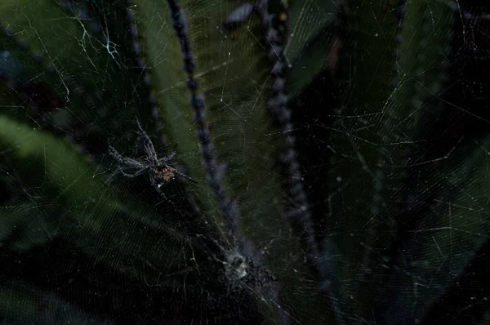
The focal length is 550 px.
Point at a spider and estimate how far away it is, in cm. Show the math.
Location: (148, 164)
Endpoints: (108, 144), (196, 182)
Size in the image = sqrt((196 - 108)^2 + (182 - 144)^2) = 96 px
True size: about 3.7 cm
Depth = focal length * true size / size in the image = 550 * 3.7 / 96 = 21.2 cm
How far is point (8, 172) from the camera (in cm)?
21.1
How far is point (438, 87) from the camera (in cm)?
17.9
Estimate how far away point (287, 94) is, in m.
0.193
